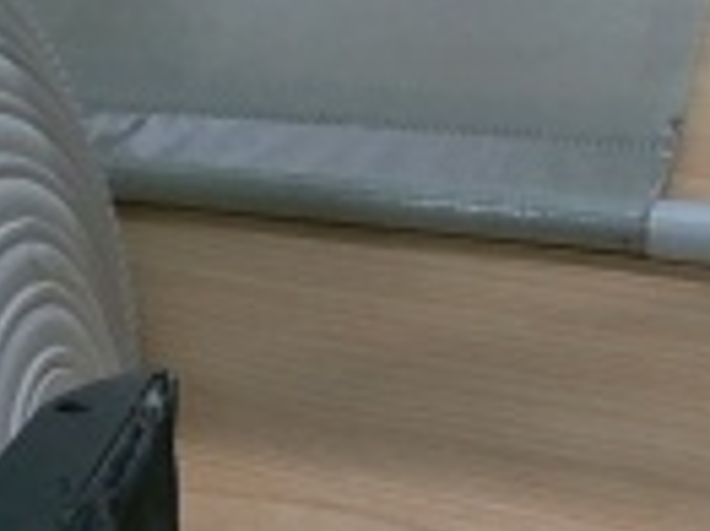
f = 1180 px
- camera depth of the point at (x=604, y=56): 268 millimetres
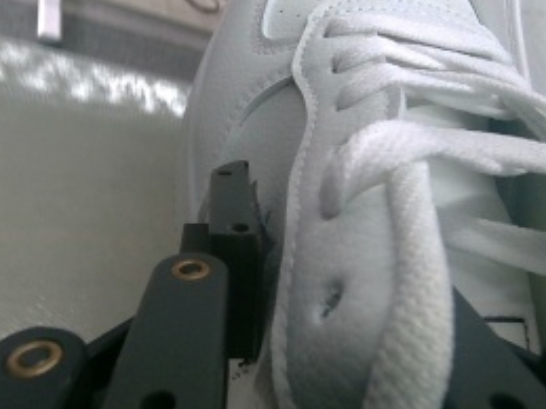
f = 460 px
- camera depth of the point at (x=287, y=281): 77 millimetres
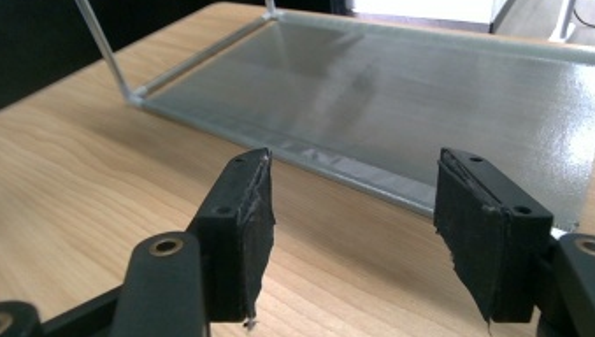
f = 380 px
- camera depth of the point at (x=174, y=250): 69 millimetres
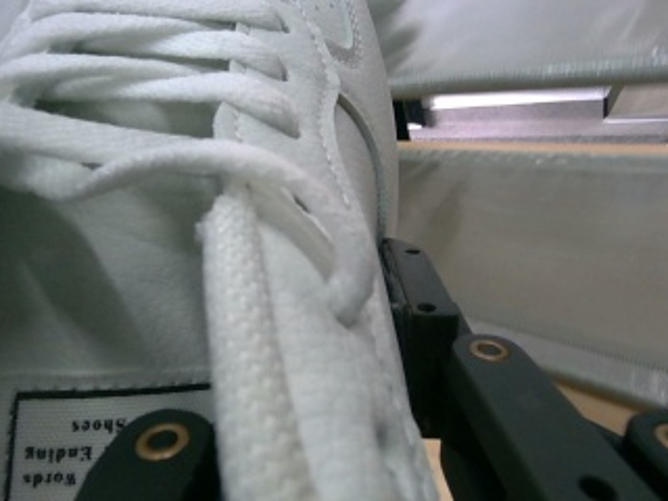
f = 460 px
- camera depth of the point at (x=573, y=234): 379 millimetres
